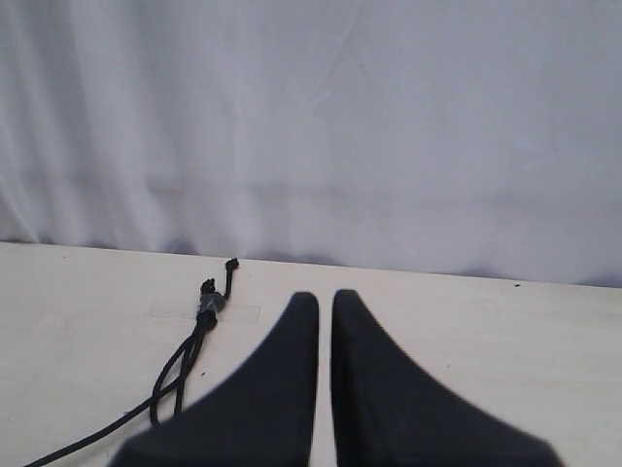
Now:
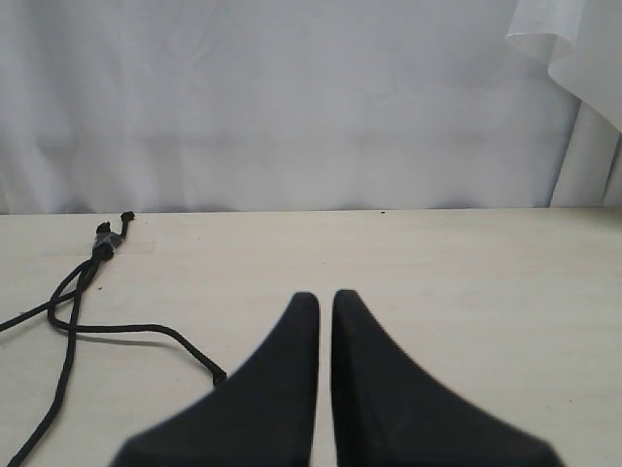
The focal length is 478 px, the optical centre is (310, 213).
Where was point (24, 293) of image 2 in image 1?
[128, 371]
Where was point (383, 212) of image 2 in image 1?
[518, 285]
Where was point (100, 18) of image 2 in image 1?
[214, 62]
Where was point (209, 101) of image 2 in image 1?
[325, 151]
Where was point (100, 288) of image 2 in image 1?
[203, 373]
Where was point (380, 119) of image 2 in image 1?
[529, 180]
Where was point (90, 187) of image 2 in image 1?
[196, 228]
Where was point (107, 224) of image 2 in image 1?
[211, 281]
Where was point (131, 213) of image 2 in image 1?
[235, 261]
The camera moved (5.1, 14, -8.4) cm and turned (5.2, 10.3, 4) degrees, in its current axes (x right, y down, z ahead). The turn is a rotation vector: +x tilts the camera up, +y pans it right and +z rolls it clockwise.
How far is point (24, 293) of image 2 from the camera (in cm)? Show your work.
Match in image 1: (128, 371)
Lens distortion: small
Without the rotation = (128, 371) rotated by (-5.2, -10.3, -4) degrees = (27, 456)
Disparity in y = 456 - 293 = 163 px
Pixels from centre = 456 - 213 = 243 px
Depth = (focal length * move down - pixels from centre * move ahead) / disparity = (478 * 14 - 243 * (-8.4)) / 163 = (6692 - (-2041.2)) / 163 = 8733.2 / 163 = 53.6 cm
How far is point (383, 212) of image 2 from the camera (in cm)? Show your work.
Match in image 1: (518, 285)
Lens distortion: small
Without the rotation = (518, 285) rotated by (-5.2, -10.3, -4) degrees = (430, 313)
Disparity in y = 313 - 212 = 101 px
Pixels from centre = 313 - 213 = 100 px
Depth = (focal length * move down - pixels from centre * move ahead) / disparity = (478 * 14 - 100 * (-8.4)) / 101 = (6692 - (-840)) / 101 = 7532 / 101 = 74.6 cm
